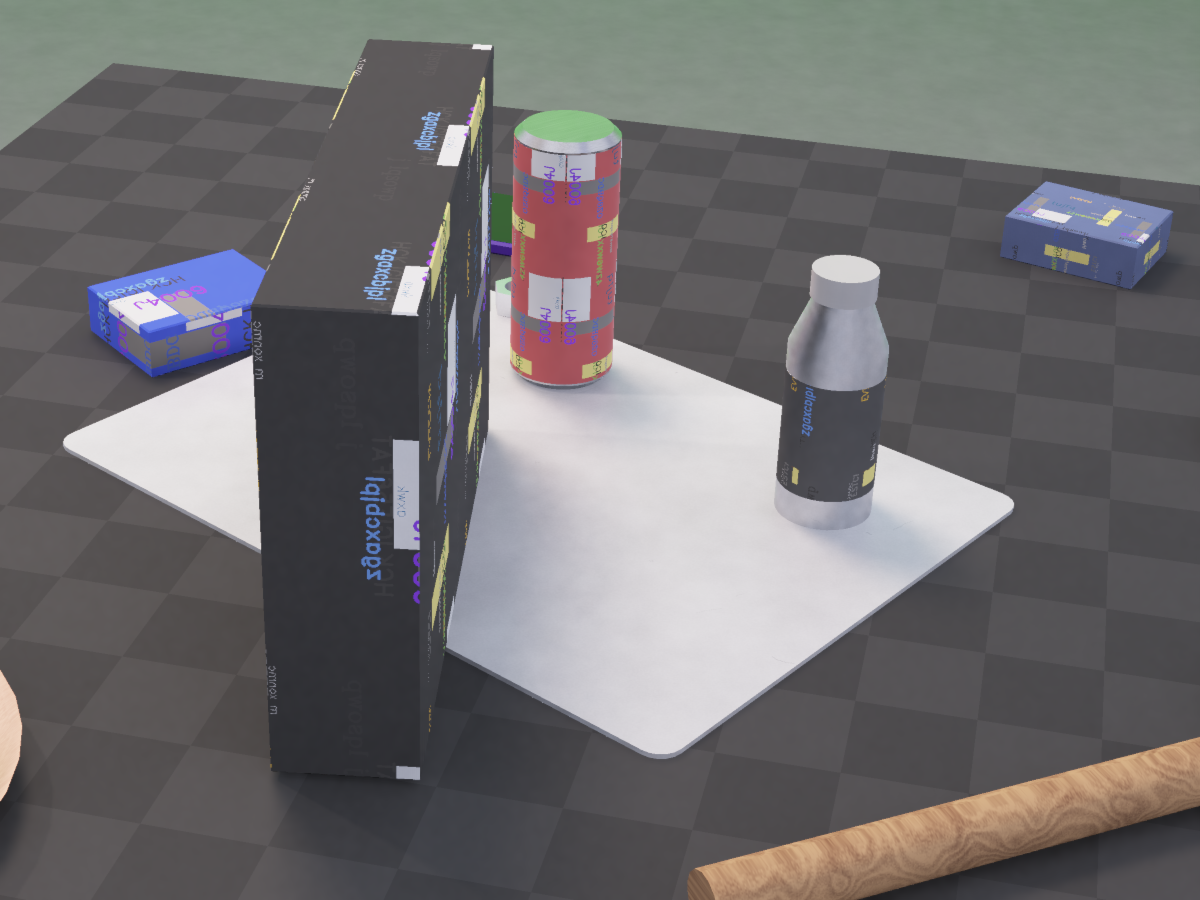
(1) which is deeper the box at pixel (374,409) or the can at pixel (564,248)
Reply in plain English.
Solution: The can, it's more distant.
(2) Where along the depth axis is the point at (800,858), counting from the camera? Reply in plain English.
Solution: Estimated at 0.767 m.
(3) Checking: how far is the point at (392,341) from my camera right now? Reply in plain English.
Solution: The depth is 0.744 m.
